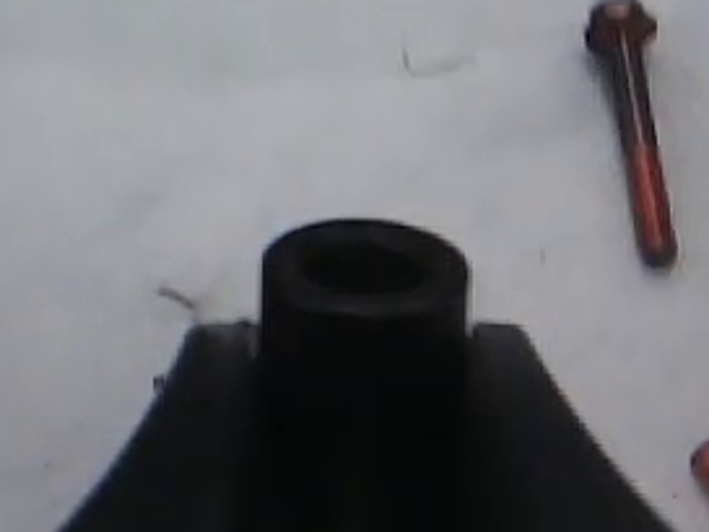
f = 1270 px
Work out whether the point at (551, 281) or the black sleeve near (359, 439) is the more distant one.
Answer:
the point at (551, 281)
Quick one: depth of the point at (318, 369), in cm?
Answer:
~10.7 centimeters
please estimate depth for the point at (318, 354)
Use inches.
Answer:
~4.2 inches
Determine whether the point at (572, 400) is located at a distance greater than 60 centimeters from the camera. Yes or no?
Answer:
no
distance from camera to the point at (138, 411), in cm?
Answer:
~33.0 centimeters
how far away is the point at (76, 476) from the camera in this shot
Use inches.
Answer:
~12.8 inches
